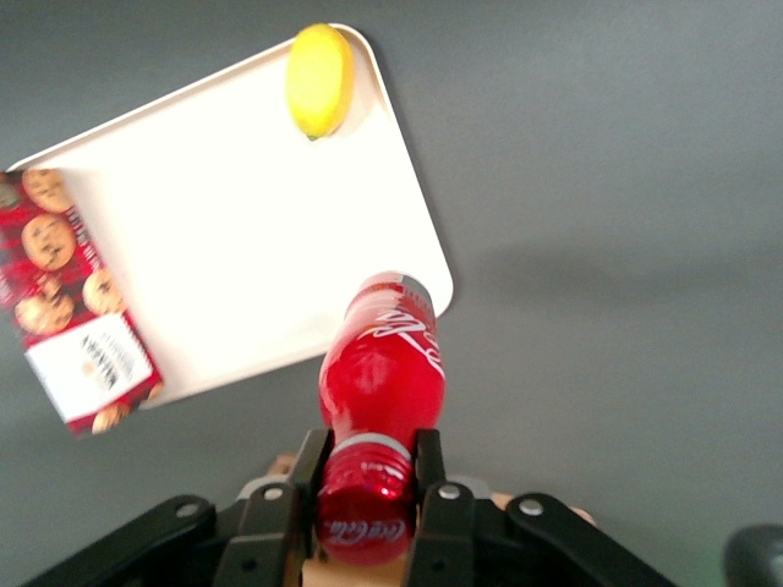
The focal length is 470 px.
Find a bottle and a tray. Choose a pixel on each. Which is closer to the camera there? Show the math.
Bottle: pixel (382, 382), depth: about 15.5 cm
Tray: pixel (240, 231), depth: about 41.8 cm
Depths: 15.5 < 41.8
Closer to the camera: bottle
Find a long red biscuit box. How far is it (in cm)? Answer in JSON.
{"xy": [93, 366], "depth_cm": 40.5}
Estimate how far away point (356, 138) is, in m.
0.384
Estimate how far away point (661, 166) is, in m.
0.363
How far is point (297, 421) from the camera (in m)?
0.467
